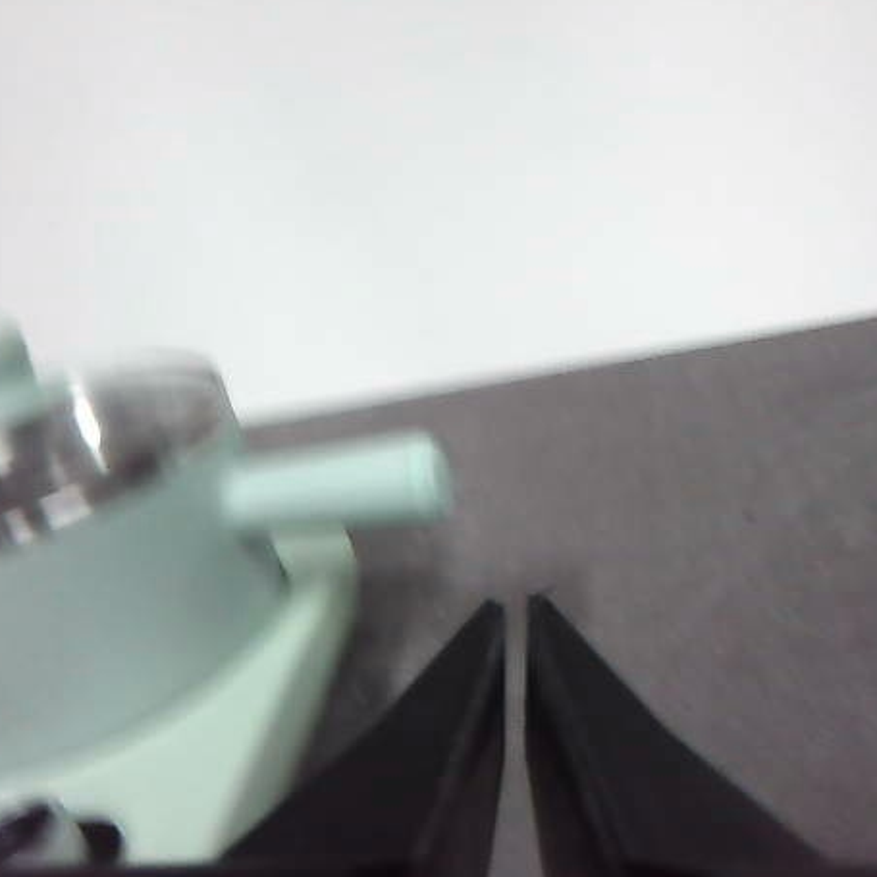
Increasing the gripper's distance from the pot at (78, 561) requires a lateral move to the right.
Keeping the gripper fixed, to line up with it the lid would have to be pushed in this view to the right.
